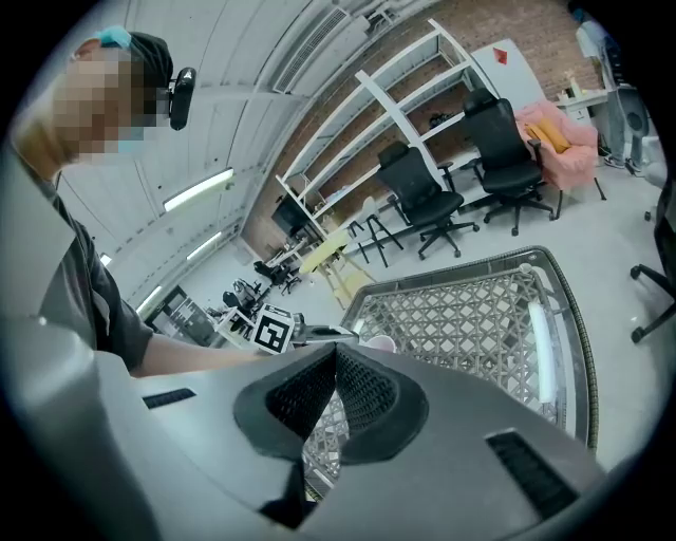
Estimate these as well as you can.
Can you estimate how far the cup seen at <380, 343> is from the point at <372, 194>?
2.64 meters
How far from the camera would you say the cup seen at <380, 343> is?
0.31 meters
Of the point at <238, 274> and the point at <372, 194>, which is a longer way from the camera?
the point at <238, 274>
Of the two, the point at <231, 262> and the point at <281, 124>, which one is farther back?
the point at <231, 262>
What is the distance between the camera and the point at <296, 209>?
3.10 meters
